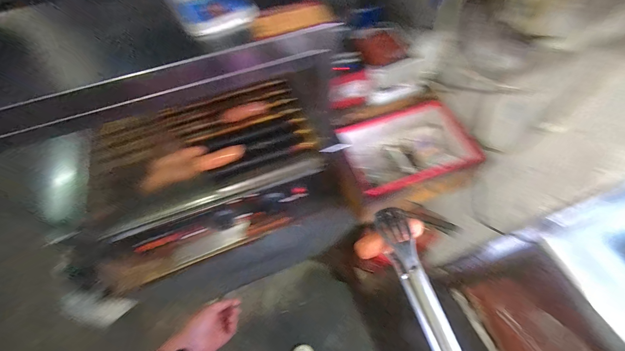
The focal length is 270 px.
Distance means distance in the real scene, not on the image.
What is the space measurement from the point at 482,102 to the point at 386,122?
0.740ft

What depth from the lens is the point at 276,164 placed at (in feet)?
2.046

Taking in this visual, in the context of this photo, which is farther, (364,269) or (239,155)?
(364,269)

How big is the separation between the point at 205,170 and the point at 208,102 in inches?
7.03

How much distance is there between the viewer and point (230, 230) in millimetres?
675

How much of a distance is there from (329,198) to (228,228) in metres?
0.281

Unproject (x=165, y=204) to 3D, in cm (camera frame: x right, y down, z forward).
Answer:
(-32.3, 6.4, 58.8)

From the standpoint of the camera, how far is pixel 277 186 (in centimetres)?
62.4

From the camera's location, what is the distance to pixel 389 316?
47.91 inches

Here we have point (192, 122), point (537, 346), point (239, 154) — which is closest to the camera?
point (239, 154)

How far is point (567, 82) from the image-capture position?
0.460 metres

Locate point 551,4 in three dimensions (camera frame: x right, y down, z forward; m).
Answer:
(0.389, -0.279, 0.434)

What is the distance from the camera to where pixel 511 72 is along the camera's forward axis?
54.6 cm

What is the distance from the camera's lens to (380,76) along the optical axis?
0.607 meters

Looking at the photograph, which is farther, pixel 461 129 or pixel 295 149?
pixel 461 129

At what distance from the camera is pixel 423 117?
742mm

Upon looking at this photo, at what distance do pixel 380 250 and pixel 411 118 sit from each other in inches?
19.05

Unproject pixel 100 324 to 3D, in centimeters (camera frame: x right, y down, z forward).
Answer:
(-74.2, 52.1, 93.4)

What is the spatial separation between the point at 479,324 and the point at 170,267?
109.5cm

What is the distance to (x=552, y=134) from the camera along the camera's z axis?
539 mm

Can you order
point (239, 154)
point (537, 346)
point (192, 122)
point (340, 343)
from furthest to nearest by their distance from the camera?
1. point (340, 343)
2. point (537, 346)
3. point (192, 122)
4. point (239, 154)

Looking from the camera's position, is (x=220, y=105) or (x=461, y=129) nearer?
(x=220, y=105)

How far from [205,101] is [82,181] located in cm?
29.2
